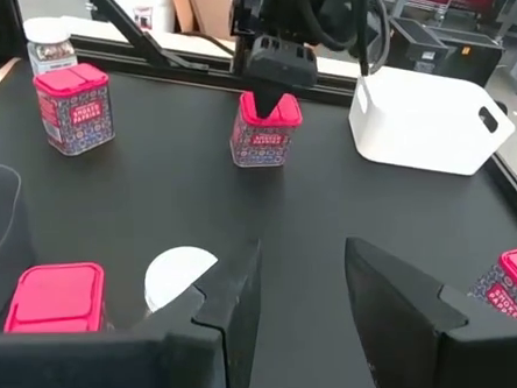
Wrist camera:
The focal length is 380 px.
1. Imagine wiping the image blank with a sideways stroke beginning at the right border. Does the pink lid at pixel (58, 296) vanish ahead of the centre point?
no
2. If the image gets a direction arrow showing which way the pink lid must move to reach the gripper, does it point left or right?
right
